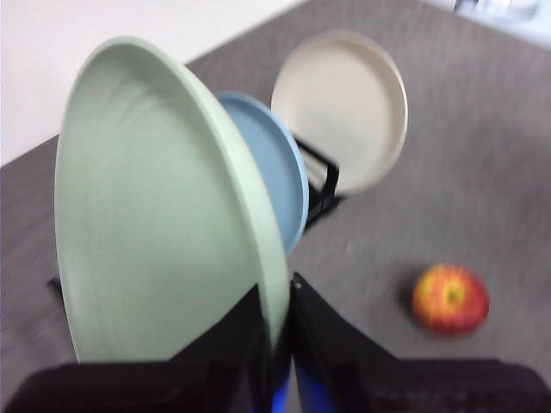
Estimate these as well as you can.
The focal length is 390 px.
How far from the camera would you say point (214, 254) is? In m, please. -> 0.158 metres.
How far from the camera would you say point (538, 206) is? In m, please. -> 0.519 metres.
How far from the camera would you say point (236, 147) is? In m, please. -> 0.105 metres.
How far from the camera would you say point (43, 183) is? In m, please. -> 0.588 metres.
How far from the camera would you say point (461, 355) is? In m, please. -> 0.416 metres.
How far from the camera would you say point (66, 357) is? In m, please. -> 0.437 metres.
